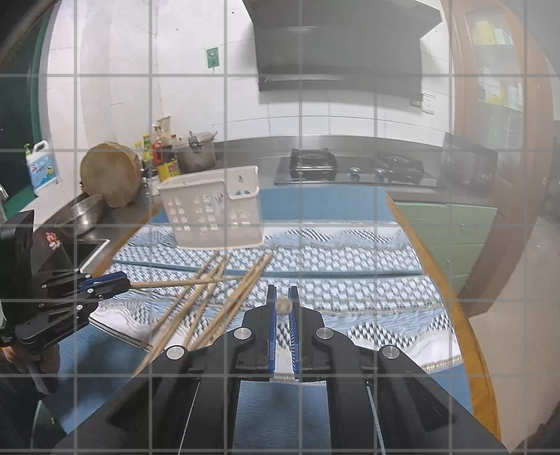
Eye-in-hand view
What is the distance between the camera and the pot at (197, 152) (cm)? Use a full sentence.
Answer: The distance between the lens and the pot at (197, 152) is 86.6cm.
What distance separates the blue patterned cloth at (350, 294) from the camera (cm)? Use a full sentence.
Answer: From where the picture was taken, the blue patterned cloth at (350, 294) is about 30.5cm away.
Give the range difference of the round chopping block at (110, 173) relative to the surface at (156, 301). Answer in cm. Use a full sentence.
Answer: The round chopping block at (110, 173) sits deeper in the scene than the surface at (156, 301), by 36.0cm.
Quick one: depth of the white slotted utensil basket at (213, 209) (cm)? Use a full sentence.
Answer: From the viewpoint of this photo, the white slotted utensil basket at (213, 209) is 37.3cm away.
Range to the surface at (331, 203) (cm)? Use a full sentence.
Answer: From the lens, the surface at (331, 203) is about 53.3cm away.
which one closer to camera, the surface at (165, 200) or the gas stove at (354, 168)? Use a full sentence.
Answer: Between the gas stove at (354, 168) and the surface at (165, 200), the nearer to the camera turns out to be the surface at (165, 200).
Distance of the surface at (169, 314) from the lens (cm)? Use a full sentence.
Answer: The surface at (169, 314) has a depth from the camera of 29.2cm.
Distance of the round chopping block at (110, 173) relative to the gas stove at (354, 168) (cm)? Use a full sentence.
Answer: Measured in 3D, the distance from the gas stove at (354, 168) to the round chopping block at (110, 173) is 102.0cm.
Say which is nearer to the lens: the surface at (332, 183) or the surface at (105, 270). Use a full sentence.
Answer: Comparing the surface at (332, 183) with the surface at (105, 270), the nearer to the camera is the surface at (105, 270).
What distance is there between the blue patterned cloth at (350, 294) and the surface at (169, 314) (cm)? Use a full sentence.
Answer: The distance from the blue patterned cloth at (350, 294) to the surface at (169, 314) is 28.2cm.
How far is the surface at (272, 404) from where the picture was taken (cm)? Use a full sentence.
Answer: Along the camera's viewing axis, the surface at (272, 404) is 18.4cm out.
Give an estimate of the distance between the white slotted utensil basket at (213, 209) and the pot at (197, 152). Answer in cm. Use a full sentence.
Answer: From the white slotted utensil basket at (213, 209) to the pot at (197, 152) it is 64.6cm.
